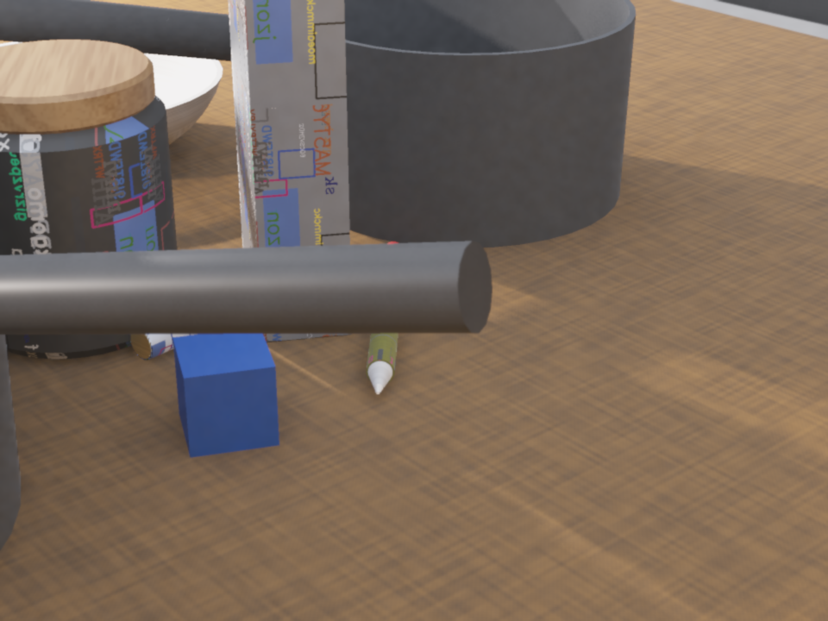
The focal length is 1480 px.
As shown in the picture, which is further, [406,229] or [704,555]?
[406,229]

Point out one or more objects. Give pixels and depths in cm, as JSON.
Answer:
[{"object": "pot", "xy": [436, 111], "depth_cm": 67.5}]

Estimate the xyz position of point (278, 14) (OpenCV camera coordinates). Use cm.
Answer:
(-5.1, -11.2, 55.9)

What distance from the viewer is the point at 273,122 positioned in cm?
57.7

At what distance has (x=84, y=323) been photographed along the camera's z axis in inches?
15.19

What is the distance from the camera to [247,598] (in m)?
0.462

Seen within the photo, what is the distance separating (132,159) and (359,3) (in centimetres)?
25.6

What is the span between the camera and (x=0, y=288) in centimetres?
39.3

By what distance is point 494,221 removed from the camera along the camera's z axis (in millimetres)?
700

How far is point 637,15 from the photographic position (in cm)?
108.8

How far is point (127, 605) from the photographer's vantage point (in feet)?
1.506

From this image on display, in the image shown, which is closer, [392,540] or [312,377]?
[392,540]

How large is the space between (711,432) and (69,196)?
0.851ft

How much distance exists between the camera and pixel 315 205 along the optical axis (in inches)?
23.43

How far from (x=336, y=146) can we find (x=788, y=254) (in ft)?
0.783

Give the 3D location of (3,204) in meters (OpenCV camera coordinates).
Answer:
(-0.158, -0.041, 0.572)

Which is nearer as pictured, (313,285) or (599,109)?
(313,285)

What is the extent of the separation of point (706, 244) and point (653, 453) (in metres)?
0.197
